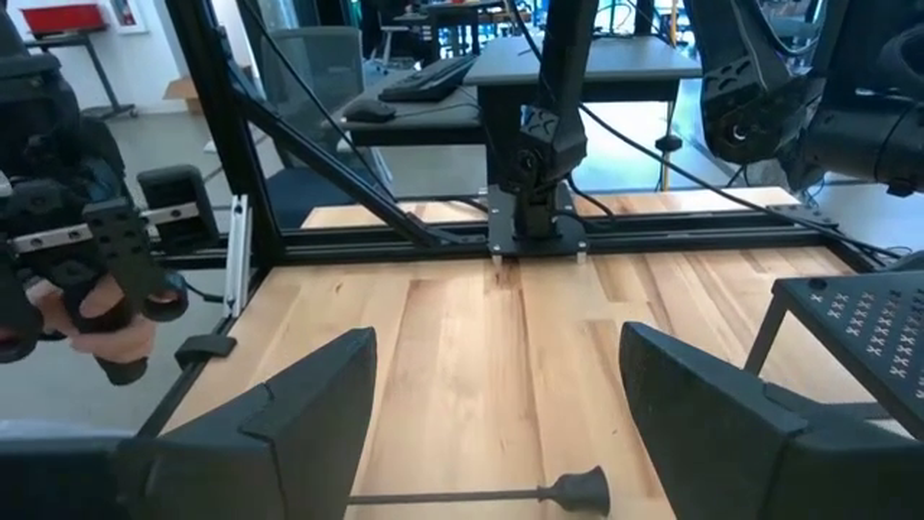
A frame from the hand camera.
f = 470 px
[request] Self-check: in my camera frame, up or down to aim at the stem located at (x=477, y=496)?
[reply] Down
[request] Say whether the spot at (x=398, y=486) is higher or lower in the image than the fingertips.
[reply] Lower
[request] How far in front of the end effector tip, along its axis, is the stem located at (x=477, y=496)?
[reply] 6.4 in
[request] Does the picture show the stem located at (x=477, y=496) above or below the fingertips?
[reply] Below
